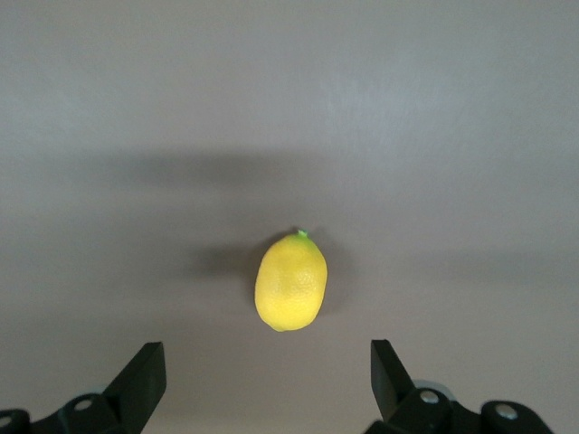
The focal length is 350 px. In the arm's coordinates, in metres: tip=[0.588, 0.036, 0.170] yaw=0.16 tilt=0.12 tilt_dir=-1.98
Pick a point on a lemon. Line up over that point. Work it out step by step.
Lemon: at (292, 275)
Where the gripper would land: (286, 260)
Error right in the image ≈ 0.005 m
Error up in the image ≈ -0.011 m
Image right, in the arm's axes = (cos(yaw), sin(yaw)) = (cos(0.16), sin(0.16)) = (0.987, 0.159)
Image up, in the arm's axes = (-sin(yaw), cos(yaw)) = (-0.159, 0.987)
Move = error right × image right + error up × image up = 0.005 × (0.987, 0.159) + (-0.011) × (-0.159, 0.987) = (0.007, -0.010) m
New position = tip + move = (0.588, 0.036) + (0.007, -0.010) = (0.595, 0.026) m
Length of the move = √(0.007² + (-0.010)²) = 0.012 m
Lined up before the move (within 0.02 m)? 0.012 < 0.02, so yes
